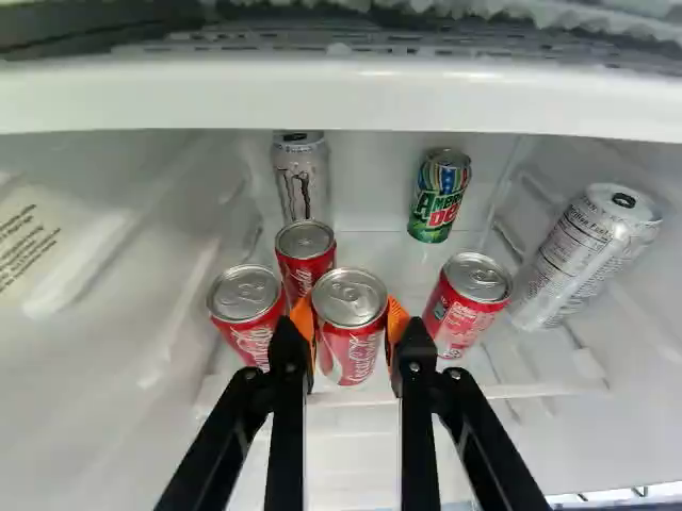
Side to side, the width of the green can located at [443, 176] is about 61 mm.
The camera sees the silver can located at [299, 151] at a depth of 254 mm.
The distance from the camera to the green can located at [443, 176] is 310 mm.
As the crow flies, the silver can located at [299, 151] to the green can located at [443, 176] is 174 mm.
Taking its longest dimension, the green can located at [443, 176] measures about 125 mm.
